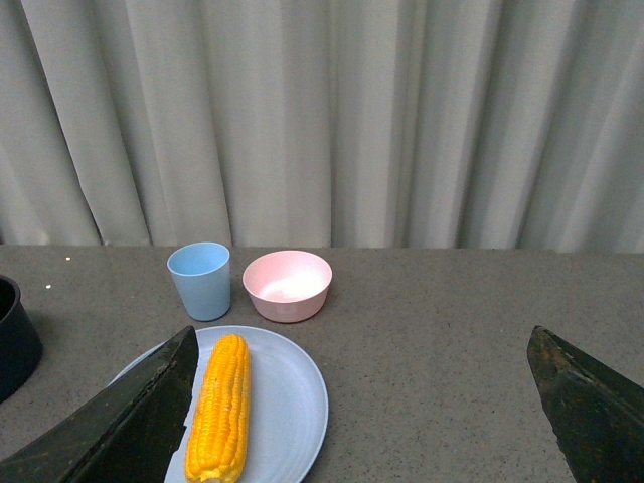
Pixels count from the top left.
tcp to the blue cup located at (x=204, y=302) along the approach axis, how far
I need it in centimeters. 32.7 cm or so.
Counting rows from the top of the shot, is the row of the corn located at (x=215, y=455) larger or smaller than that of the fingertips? The row number is larger for the corn located at (x=215, y=455).
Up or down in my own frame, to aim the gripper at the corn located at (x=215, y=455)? In the tool frame, pointing straight at the corn located at (x=215, y=455) requires the gripper to move down.
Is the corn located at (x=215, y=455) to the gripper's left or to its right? Left, as far as I can tell.
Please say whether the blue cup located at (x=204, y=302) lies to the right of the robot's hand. No.
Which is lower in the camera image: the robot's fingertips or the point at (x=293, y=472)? In the camera image, the point at (x=293, y=472) appears lower than the robot's fingertips.
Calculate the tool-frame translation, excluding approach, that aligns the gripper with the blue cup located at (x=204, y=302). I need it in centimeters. Move 15.8 cm to the left and 24.6 cm down.
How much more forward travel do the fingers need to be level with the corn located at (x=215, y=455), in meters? Still 0.112 m.
